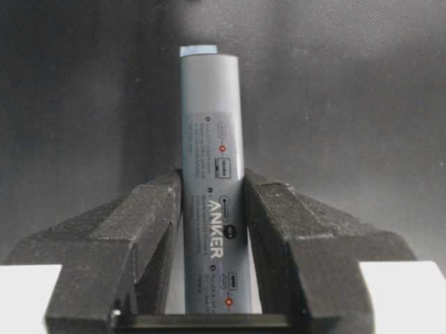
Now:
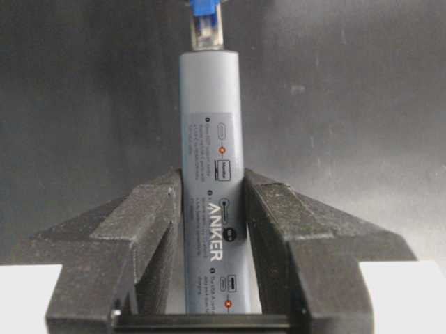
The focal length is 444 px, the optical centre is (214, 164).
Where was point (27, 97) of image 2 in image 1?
out of view
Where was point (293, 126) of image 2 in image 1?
[295, 80]
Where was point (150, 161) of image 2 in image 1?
[133, 88]
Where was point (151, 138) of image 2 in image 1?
[139, 61]
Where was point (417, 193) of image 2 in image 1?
[411, 175]
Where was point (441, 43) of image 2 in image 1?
out of view
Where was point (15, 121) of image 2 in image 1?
out of view
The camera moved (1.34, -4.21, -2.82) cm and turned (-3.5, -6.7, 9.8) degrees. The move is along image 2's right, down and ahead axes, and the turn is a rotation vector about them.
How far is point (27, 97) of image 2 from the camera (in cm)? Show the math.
Match in image 1: out of view, so can't triangulate
Depth ≈ 23.4 cm
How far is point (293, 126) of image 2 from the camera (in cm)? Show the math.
Match in image 1: (295, 80)
Lens distortion: small
Corrected for the turn = (295, 80) rotated by (3.5, 6.7, -9.8) degrees = (333, 31)
Parallax in y = 31 - 126 = -95 px
Pixels from centre = 31 - 164 = -133 px
Depth = (focal length * move down - pixels from centre * move ahead) / parallax = (444 * (-4.21) - (-133) * (-2.82)) / (-95) = (-1869.24 - 375.06) / (-95) = -2244.3 / (-95) = 23.6 cm
